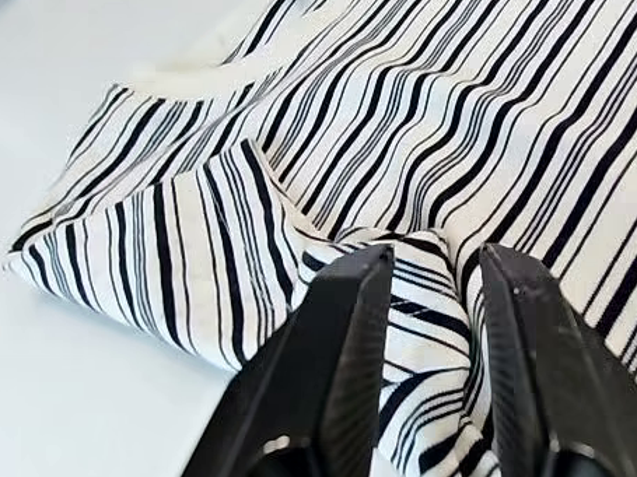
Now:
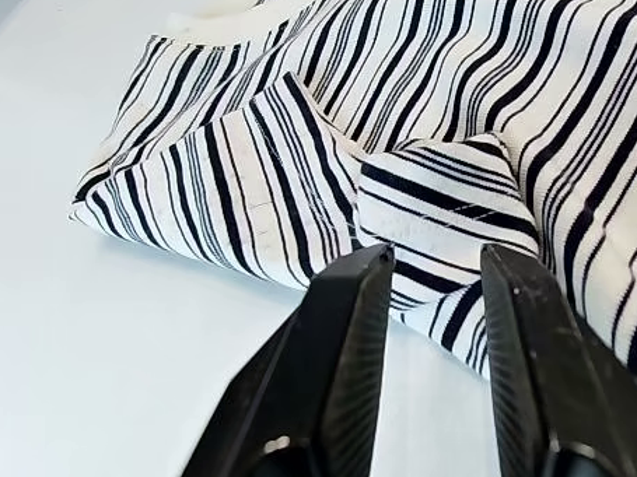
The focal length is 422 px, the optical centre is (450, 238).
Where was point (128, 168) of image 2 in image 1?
[70, 221]
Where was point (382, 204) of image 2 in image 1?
hidden
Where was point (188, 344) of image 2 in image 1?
[115, 421]
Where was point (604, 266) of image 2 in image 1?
hidden
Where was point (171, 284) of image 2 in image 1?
[105, 351]
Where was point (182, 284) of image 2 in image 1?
[117, 352]
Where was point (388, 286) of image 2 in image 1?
on the gripper
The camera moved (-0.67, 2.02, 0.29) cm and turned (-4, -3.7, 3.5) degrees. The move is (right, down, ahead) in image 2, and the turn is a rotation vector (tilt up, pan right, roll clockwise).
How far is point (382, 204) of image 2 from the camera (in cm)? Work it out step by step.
Match in image 1: hidden, so can't triangulate
Estimated depth ≈ 12.2 cm
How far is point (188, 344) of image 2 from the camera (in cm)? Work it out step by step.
Match in image 1: (115, 421)
Lens distortion: small
Corrected for the turn = (115, 421) rotated by (4, 3.7, -3.5) degrees = (176, 397)
Disparity in y = 397 - 344 = 53 px
Pixels from centre = 397 - 238 = 159 px
Depth = (focal length × move down - pixels from centre × move ahead) / disparity = (422 × 2.02 - 159 × 0.29) / 53 = (852.44 - 46.11) / 53 = 806.33 / 53 = 15.2 cm
